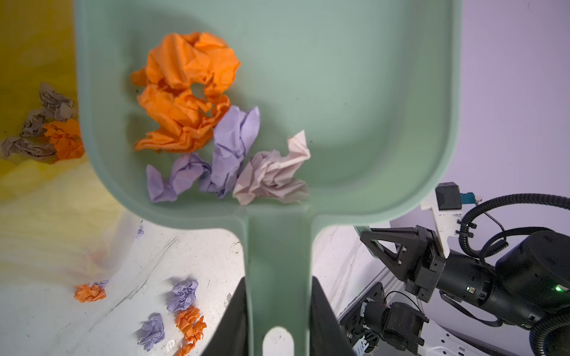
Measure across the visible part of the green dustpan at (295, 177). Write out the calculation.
Physical size ≈ 12.4 cm
Endpoints: (99, 177), (439, 177)
Apparent size = 439 - 99 = 340 px
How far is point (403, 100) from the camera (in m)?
0.095
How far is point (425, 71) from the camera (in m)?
0.086
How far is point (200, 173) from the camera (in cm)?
9.5
